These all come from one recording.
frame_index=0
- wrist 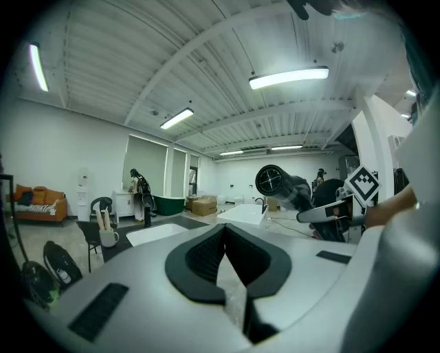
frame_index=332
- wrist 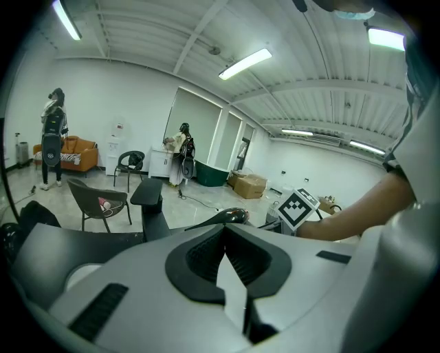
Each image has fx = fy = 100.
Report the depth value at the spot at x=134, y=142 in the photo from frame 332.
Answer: 6.7 feet
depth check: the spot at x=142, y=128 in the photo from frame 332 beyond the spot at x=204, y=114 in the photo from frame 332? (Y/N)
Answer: N
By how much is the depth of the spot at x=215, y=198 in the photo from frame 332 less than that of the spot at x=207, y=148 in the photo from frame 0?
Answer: 8.6 feet
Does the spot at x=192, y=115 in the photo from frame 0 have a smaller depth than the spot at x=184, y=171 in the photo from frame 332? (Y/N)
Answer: N
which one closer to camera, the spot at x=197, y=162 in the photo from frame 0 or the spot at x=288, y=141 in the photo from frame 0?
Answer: the spot at x=288, y=141 in the photo from frame 0
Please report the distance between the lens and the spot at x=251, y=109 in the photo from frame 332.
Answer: 11.0 feet
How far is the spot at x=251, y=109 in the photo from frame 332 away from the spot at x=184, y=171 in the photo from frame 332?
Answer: 10.5 feet
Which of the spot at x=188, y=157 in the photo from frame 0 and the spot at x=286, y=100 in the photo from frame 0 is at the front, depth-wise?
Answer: the spot at x=286, y=100 in the photo from frame 0
